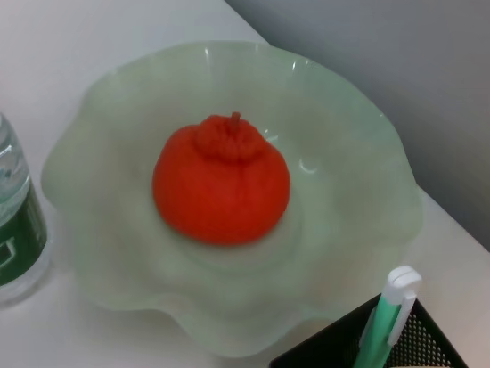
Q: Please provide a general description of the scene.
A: A pale green dish with a wavy rim stands on a white surface and holds a rounded red object resembling a fruit. Part of a clear bottle with a green label is visible at the left edge. A black mesh-textured part and a green and white piece, apparently belonging to the gripper, appear at the lower right.
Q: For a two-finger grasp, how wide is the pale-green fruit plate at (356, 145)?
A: About 8.5 inches.
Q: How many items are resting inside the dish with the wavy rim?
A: There is one item resting inside the dish.
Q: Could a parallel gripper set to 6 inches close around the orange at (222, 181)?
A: Yes.
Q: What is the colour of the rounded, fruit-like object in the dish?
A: Red, slightly orange.
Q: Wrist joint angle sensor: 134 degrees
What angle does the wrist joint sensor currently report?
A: 134 degrees.
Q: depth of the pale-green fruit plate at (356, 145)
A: About 14.7 inches.
